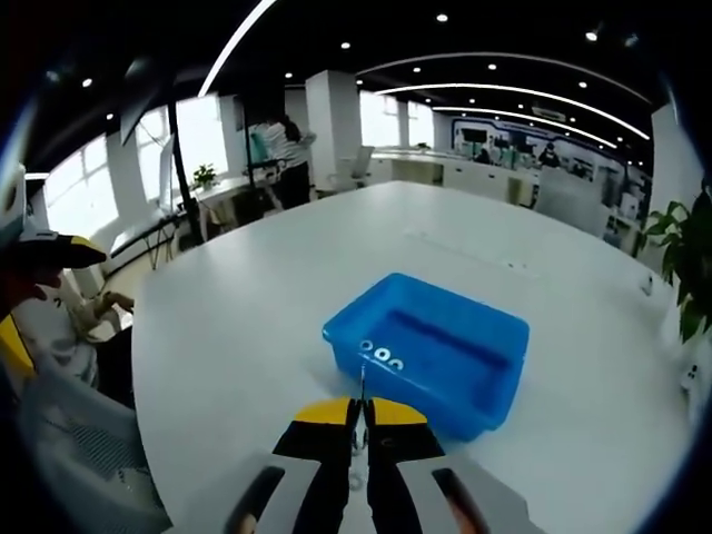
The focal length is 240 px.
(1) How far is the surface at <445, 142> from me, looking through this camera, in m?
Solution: The depth is 4.580 m.
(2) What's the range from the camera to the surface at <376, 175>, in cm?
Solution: The surface at <376, 175> sits about 273.7 cm away.
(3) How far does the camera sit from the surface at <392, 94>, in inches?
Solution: Somewhere near 144.5 in.
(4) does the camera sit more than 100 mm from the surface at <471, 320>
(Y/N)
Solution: Y.
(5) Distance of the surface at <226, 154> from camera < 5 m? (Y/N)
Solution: Y.
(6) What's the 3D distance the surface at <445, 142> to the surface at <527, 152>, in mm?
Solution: Around 2186 mm, point to point.
